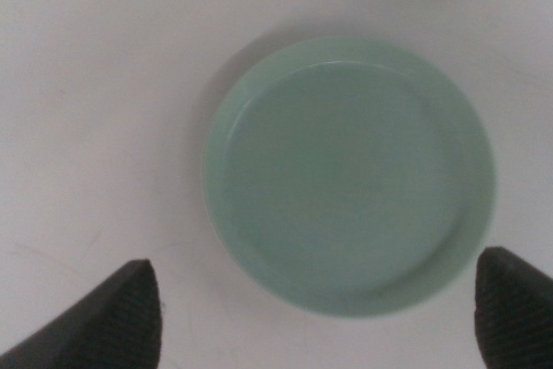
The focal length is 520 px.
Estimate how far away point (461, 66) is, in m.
0.405
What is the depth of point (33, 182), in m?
0.325
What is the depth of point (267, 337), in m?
0.320
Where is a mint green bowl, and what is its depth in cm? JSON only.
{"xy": [351, 174], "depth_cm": 35.8}
